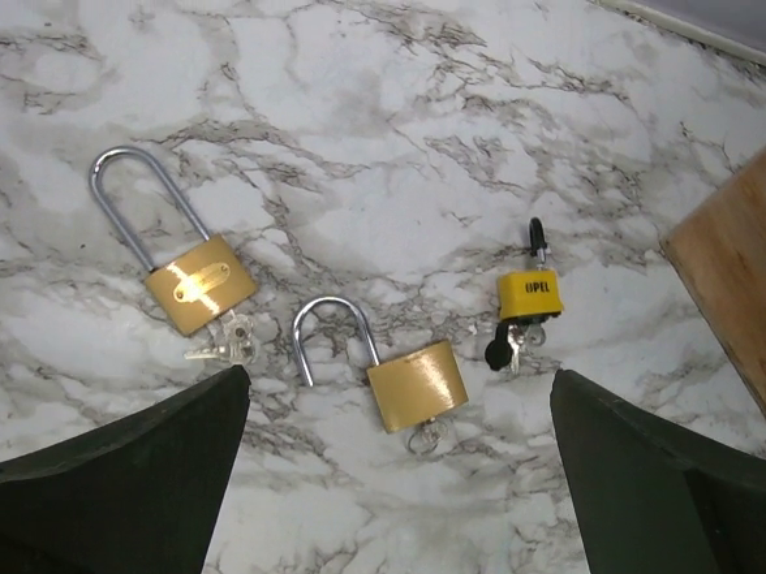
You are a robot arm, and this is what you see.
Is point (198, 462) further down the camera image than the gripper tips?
Yes.
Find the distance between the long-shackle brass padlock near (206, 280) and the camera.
329 millimeters.
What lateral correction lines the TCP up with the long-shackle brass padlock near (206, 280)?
132 millimeters to the left.
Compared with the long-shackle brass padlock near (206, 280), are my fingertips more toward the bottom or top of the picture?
Bottom.
